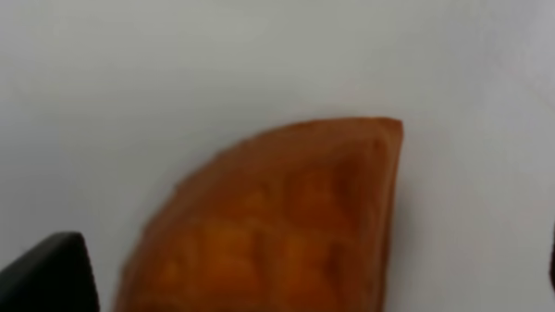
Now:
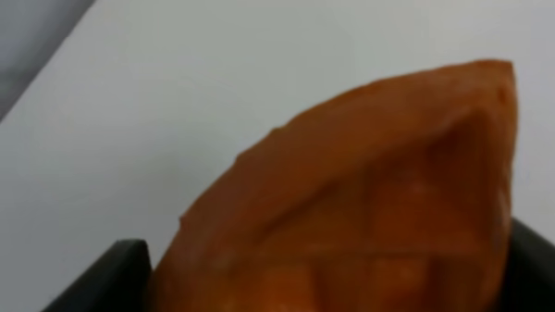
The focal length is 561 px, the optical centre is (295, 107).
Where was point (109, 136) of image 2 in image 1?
out of view
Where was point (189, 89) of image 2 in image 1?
out of view
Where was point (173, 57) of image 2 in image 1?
out of view
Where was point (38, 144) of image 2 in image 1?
out of view
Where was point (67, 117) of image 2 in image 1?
out of view
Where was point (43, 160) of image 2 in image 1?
out of view
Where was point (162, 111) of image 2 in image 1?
out of view
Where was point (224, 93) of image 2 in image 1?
out of view
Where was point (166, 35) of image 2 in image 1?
out of view
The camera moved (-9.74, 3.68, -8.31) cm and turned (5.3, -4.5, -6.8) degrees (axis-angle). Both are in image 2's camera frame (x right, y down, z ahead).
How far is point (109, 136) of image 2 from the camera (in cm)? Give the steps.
Same point in image 1: out of view, so can't triangulate
Depth ≈ 27.4 cm
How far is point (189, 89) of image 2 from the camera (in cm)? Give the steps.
Same point in image 1: out of view, so can't triangulate
Depth ≈ 26.5 cm
